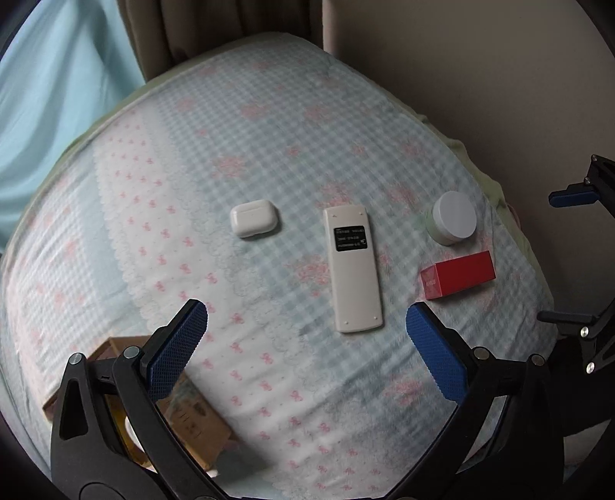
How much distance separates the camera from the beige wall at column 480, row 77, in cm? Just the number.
31.5
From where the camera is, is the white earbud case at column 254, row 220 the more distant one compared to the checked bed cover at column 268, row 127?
No
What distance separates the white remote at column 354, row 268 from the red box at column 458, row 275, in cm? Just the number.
14.4
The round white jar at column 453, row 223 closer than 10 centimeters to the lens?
No
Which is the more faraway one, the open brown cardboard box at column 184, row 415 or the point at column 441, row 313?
point at column 441, row 313
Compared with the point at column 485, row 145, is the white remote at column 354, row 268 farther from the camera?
No
